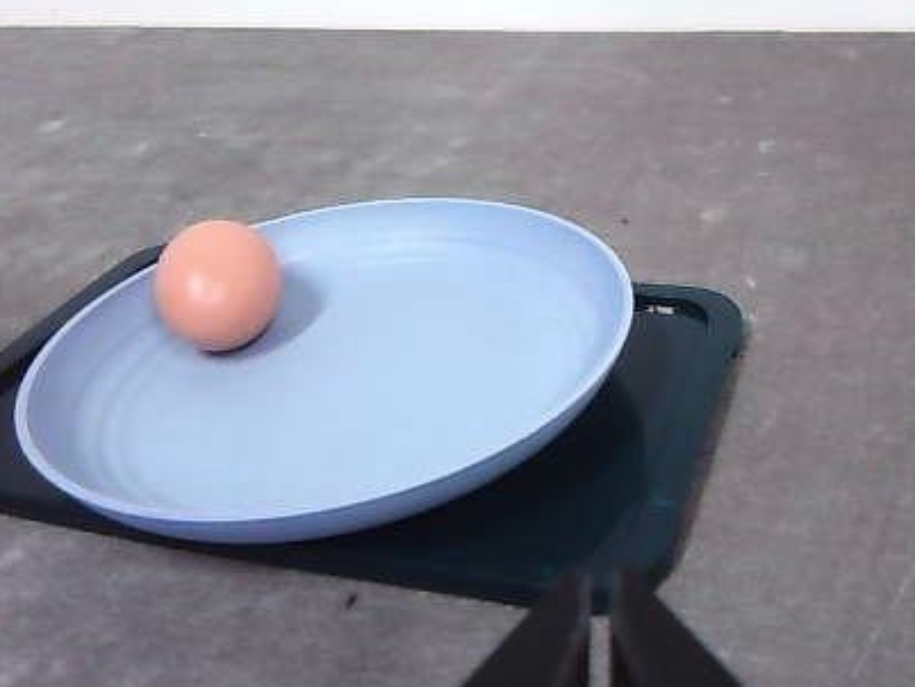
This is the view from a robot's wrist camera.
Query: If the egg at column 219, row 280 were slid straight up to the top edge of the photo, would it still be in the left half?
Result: Yes
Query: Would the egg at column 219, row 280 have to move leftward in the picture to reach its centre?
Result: No
